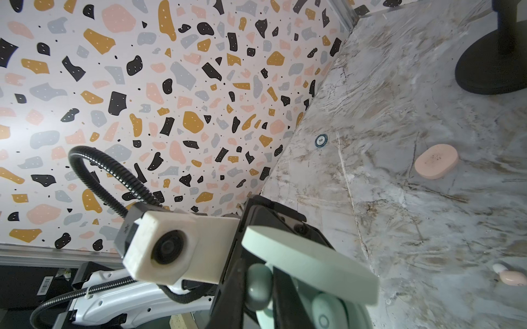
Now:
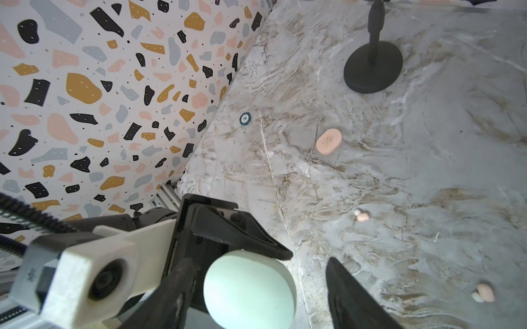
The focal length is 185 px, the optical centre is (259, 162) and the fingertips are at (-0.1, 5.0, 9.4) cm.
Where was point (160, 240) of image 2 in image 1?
[222, 235]
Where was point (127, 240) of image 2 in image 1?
[191, 218]
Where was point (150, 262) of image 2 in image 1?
[211, 254]
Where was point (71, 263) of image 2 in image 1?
[146, 222]
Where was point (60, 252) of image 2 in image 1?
[143, 213]
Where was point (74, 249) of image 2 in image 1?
[151, 212]
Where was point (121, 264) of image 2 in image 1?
[182, 238]
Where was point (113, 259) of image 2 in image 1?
[176, 229]
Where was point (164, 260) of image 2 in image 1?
[224, 258]
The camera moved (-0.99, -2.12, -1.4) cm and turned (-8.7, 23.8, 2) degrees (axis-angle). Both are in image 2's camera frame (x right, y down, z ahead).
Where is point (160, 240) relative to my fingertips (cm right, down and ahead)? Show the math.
In image 1: (222, 235)
Lens distortion: small
Without the rotation = (222, 235) rotated by (8.7, -23.8, -2) degrees = (136, 217)
Shift in x = 136 − 160 = -24 px
Pixels from centre = 136 − 259 = -123 px
Depth = (focal length × move right − pixels from centre × move ahead) ÷ shift = (185 × (-0.99) − (-123) × (-1.4)) ÷ (-24) = (-183.15 − 172.2) ÷ (-24) = -355.35 ÷ (-24) = 14.8 cm
Right of the camera ≈ -8.0 cm
Down from the camera ≈ 5.9 cm
From the fingertips = (right, down, depth) − fingertips = (-8.0, 5.9, 14.8) − (-0.1, 5.0, 9.4) = (-7.9, 0.9, 5.4) cm
If I closed now, would that point be between the fingertips? no
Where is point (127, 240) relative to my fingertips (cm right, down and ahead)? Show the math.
In image 1: (191, 218)
Lens distortion: small
Without the rotation = (191, 218) rotated by (8.7, -23.8, -2) degrees = (89, 204)
Shift in x = 89 − 127 = -38 px
Pixels from centre = 89 − 259 = -170 px
Depth = (focal length × move right − pixels from centre × move ahead) ÷ shift = (185 × (-0.99) − (-170) × (-1.4)) ÷ (-38) = (-183.15 − 238) ÷ (-38) = -421.15 ÷ (-38) = 11.1 cm
Right of the camera ≈ -8.0 cm
Down from the camera ≈ 4.4 cm
From the fingertips = (right, down, depth) − fingertips = (-8.0, 4.4, 11.1) − (-0.1, 5.0, 9.4) = (-7.9, -0.6, 1.7) cm
If I closed now, would that point be between the fingertips? no
